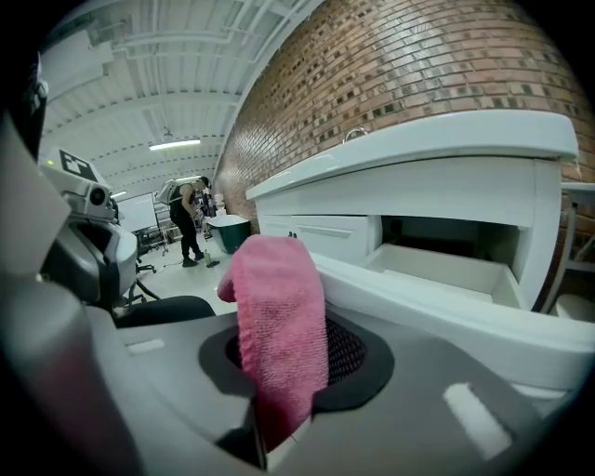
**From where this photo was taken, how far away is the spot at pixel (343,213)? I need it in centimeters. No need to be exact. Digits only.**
33

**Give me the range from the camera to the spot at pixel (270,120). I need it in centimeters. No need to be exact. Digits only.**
124

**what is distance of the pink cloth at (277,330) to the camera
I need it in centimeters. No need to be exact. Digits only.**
7

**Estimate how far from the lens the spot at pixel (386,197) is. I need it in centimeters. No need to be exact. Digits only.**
23

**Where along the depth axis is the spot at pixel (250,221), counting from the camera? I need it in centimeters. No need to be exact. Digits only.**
244

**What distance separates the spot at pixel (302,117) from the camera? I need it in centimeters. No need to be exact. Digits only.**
90

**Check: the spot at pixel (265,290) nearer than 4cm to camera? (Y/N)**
N

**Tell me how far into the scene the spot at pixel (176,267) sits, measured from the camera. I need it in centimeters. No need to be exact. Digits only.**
207

